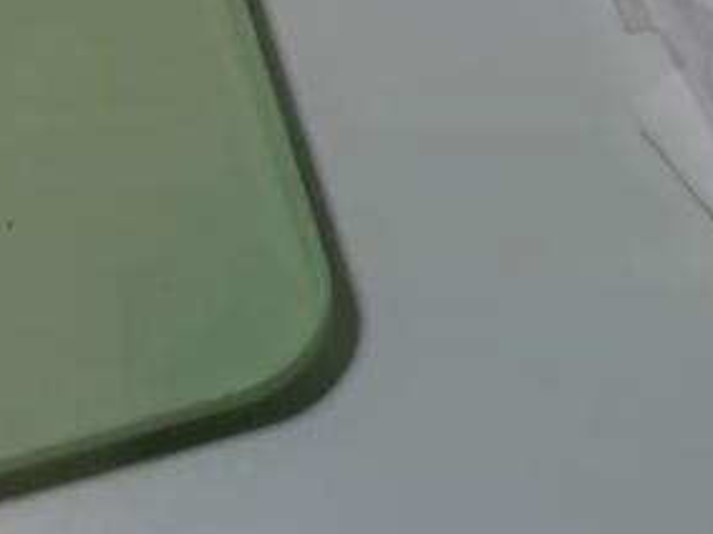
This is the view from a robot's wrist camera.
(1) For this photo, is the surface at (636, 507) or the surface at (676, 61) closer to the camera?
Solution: the surface at (636, 507)
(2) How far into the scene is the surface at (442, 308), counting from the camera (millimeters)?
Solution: 432 millimeters
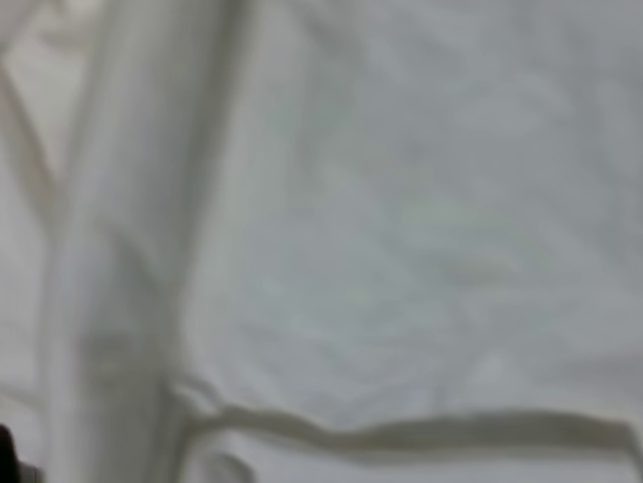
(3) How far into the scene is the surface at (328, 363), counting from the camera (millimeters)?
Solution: 291 millimeters
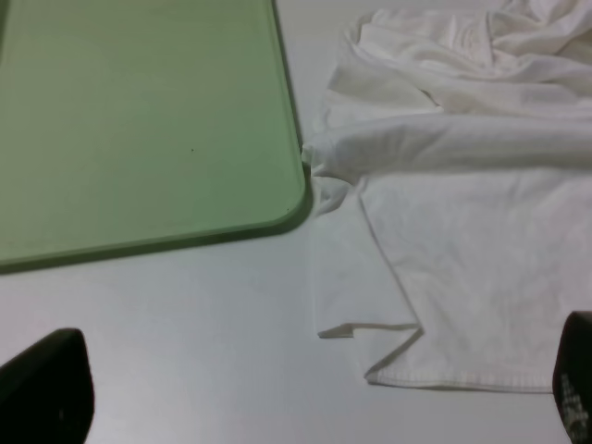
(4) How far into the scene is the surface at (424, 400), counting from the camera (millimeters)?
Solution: 355 millimeters
